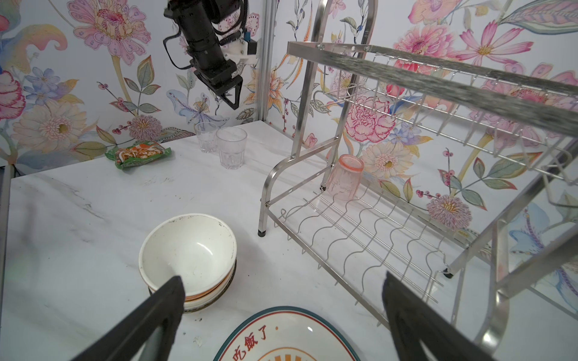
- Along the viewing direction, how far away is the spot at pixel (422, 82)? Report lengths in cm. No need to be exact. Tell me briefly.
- Seen from the camera, the spot at pixel (422, 82) lies at a depth of 16 cm.
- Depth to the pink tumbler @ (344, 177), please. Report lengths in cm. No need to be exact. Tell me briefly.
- Measured from the camera, the pink tumbler @ (344, 177) is 44 cm away.
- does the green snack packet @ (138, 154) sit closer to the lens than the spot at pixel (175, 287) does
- No.
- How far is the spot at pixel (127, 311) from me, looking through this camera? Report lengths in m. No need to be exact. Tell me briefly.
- The spot at pixel (127, 311) lies at roughly 0.29 m from the camera.
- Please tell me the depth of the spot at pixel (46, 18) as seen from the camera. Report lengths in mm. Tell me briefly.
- The distance from the camera to the spot at pixel (46, 18) is 418 mm.
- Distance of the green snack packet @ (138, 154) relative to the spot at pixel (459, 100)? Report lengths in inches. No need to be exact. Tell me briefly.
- The spot at pixel (459, 100) and the green snack packet @ (138, 154) are 25 in apart.
